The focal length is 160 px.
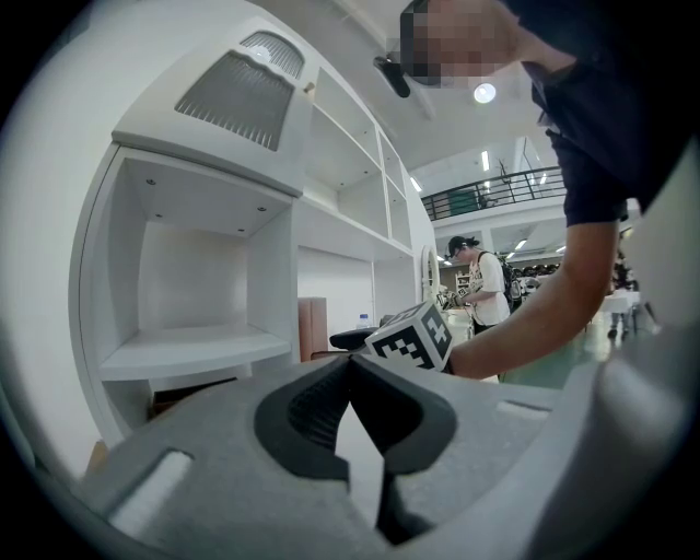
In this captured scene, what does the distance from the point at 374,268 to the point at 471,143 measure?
196.89 inches

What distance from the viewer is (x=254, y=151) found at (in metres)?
0.19

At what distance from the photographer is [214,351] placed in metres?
0.18

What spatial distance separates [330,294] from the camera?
27.90 inches

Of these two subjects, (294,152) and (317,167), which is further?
(317,167)

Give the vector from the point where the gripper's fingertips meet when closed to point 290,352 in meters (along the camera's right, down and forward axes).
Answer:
(-0.100, 0.068, 0.130)

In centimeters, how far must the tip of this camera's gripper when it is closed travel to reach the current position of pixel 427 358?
8.6

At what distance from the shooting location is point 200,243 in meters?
0.34

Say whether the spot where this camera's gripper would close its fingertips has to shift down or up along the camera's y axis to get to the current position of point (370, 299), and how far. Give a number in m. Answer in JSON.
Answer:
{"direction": "down", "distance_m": 0.078}

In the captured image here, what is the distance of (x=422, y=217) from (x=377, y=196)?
1760 millimetres

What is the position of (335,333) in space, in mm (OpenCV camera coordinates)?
(-60, 251, 704)

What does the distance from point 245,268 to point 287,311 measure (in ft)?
0.93

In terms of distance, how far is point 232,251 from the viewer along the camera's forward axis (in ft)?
1.34

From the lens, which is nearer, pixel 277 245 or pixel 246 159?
pixel 246 159

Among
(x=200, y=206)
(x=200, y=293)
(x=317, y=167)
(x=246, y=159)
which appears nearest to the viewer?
(x=246, y=159)

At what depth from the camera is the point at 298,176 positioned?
25.7cm

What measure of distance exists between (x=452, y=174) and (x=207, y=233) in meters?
5.57

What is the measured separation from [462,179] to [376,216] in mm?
5052

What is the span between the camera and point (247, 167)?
0.612 feet

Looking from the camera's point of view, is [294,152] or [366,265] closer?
[294,152]

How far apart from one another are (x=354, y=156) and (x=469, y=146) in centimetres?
499.1

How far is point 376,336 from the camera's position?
0.17 metres

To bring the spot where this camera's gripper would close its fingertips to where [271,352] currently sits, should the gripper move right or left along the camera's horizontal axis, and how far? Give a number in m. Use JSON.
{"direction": "left", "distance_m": 0.119}

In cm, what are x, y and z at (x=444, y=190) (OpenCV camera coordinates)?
(274.9, -245.9, 405.0)

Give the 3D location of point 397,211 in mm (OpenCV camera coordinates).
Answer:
(270, -359, 861)

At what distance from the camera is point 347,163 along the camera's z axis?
0.56 metres

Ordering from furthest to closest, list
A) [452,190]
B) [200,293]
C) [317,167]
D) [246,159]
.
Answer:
[452,190]
[317,167]
[200,293]
[246,159]
